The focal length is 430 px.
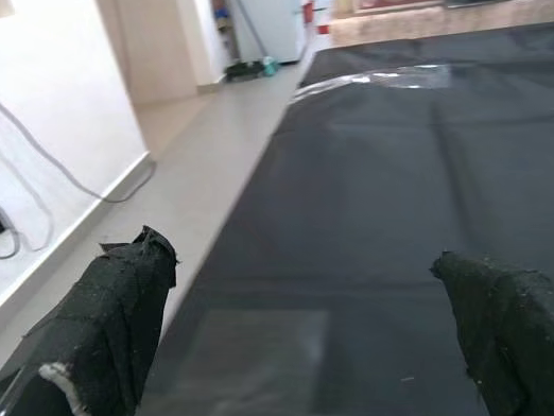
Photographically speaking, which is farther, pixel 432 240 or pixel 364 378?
pixel 432 240

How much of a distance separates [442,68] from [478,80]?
0.191 ft

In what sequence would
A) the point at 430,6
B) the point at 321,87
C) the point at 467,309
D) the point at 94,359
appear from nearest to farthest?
the point at 94,359, the point at 467,309, the point at 321,87, the point at 430,6

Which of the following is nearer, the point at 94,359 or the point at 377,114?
the point at 94,359

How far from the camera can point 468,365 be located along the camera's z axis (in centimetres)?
8.8

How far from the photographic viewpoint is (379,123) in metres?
0.361

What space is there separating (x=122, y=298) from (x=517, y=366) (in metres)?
0.067

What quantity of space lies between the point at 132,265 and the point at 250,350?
10.9cm

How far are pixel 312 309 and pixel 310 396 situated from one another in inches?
1.72

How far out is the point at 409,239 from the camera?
0.729 feet

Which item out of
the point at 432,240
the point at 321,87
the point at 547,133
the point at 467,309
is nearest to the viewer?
the point at 467,309

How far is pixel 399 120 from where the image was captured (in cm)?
36.1

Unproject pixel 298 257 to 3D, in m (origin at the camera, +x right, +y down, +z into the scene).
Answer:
(0.011, 0.026, 0.225)

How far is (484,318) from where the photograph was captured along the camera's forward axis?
3.20 inches

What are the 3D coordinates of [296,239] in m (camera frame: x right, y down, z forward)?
(0.011, 0.017, 0.239)

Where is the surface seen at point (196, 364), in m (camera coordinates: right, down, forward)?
(-0.033, 0.064, 0.176)

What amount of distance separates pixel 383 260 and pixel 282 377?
0.079 m

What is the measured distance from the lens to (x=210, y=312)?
7.95 inches

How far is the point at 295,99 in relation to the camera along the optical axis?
46.0 centimetres

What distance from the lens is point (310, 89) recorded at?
48.0 centimetres

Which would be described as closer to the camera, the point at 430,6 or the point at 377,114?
the point at 377,114

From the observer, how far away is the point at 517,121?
321 millimetres

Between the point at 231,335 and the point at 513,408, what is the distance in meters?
0.130
